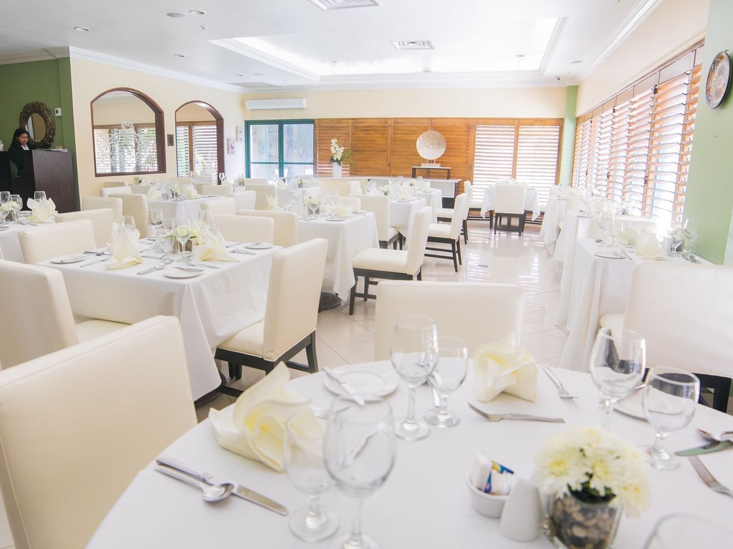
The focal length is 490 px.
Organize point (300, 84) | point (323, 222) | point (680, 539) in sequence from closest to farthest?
point (680, 539)
point (323, 222)
point (300, 84)

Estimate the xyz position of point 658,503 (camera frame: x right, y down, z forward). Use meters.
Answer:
(0.48, 0.38, 0.86)

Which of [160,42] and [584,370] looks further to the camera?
[160,42]

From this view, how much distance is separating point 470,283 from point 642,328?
1.01 m

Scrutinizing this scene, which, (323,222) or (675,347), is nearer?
(675,347)

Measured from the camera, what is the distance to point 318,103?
11.2 meters

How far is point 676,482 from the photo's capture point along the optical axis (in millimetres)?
916

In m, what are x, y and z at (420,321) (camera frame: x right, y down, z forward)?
(0.12, 0.10, 1.12)

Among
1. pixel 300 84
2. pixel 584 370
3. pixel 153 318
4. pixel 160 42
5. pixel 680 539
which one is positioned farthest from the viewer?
pixel 300 84

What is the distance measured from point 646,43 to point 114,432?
248 inches

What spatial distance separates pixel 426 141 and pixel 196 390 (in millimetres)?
9434

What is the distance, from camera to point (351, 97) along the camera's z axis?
11003mm

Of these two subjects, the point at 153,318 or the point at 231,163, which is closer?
the point at 153,318

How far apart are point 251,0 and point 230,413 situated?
16.8 feet

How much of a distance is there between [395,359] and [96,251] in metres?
2.35

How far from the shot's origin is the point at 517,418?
3.61 feet

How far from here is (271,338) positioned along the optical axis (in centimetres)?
224

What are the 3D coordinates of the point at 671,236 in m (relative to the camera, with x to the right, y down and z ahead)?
(1.89, -0.24, 3.16)

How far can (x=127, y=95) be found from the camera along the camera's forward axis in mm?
12039

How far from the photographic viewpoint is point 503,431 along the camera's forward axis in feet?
3.46

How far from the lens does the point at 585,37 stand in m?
6.46

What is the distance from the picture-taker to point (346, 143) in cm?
1123

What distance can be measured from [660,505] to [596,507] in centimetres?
25
